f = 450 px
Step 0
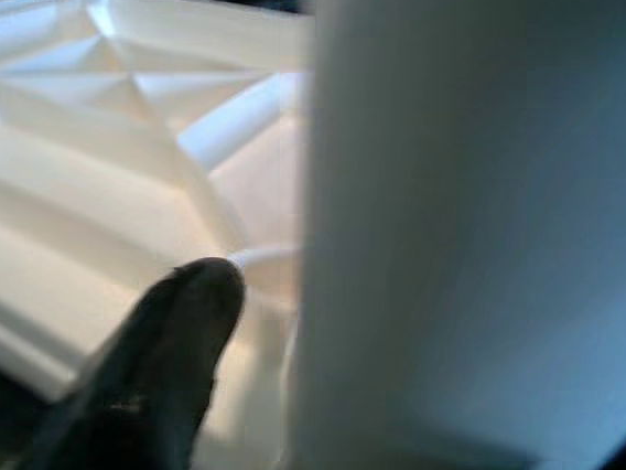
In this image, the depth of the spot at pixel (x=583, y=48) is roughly 1.6 inches.
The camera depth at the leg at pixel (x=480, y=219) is 1.9 inches.
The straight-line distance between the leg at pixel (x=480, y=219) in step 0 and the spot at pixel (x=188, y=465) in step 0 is 2.2 inches.
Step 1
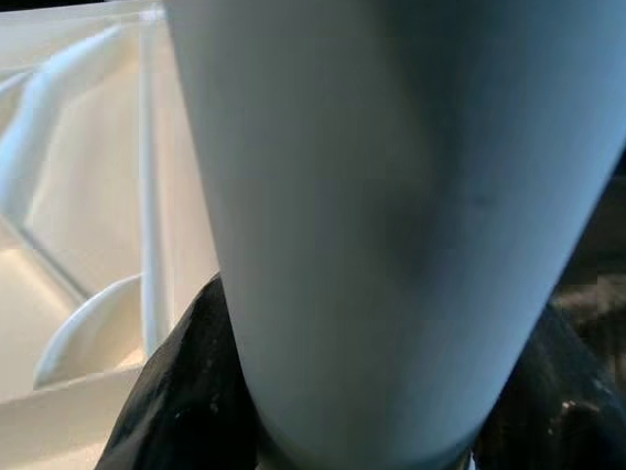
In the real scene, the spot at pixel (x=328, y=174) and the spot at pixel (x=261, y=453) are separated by 1.8 inches, point to point.
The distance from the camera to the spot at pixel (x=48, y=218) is 8.1 inches.
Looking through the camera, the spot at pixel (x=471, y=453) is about 2.6 inches away.
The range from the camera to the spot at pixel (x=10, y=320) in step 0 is 6.7 inches.
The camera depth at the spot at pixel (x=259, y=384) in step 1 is 2.4 inches.
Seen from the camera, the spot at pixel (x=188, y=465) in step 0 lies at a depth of 2.7 inches.
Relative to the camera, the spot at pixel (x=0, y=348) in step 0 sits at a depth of 6.6 inches.
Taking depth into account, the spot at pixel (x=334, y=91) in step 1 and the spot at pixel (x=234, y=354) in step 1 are 1.5 inches apart.
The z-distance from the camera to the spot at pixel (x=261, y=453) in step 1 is 2.7 inches.
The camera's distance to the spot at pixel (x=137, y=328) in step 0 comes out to 2.7 inches.
